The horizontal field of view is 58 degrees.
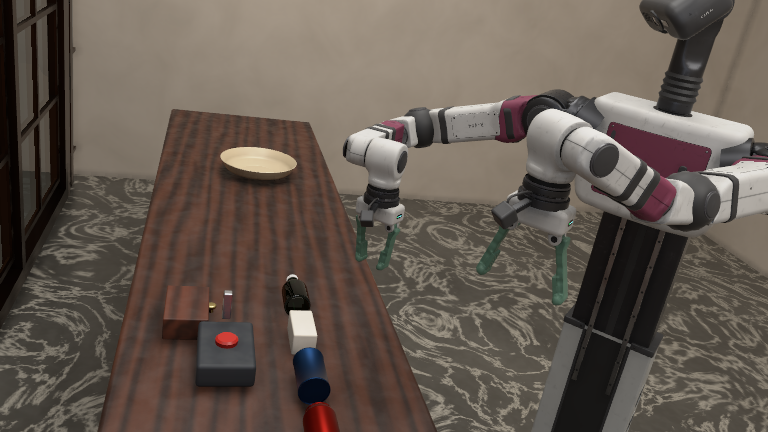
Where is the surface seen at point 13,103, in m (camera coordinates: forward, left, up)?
(2.618, 1.401, 0.425)

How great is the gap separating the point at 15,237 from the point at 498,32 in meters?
2.960

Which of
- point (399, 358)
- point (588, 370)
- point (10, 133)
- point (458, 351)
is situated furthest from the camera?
point (458, 351)

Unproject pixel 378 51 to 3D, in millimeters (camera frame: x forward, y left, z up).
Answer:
(4226, 34, 1004)

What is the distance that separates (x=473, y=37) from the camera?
431.8 cm

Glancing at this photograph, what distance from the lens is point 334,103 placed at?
4.299 metres

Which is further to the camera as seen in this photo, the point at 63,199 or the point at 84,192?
the point at 84,192

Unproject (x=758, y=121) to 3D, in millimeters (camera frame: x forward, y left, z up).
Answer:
(4550, -2461, 621)

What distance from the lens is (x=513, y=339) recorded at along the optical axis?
10.442 ft

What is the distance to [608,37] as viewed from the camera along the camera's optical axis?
4.511 metres

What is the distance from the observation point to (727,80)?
190.25 inches

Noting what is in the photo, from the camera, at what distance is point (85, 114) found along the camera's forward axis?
13.155ft

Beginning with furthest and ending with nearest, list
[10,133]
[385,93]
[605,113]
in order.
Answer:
[385,93], [10,133], [605,113]

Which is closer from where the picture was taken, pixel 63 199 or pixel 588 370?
pixel 588 370

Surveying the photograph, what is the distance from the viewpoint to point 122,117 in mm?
4061

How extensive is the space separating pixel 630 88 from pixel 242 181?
3295mm

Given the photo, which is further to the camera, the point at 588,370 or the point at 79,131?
the point at 79,131

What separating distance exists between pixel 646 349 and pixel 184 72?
3264 mm

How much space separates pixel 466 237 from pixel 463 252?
0.232 meters

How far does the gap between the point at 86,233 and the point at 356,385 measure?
8.344 ft

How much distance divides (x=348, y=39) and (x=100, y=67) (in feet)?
4.692

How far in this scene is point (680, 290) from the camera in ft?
13.114

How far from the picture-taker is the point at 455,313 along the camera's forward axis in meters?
3.320
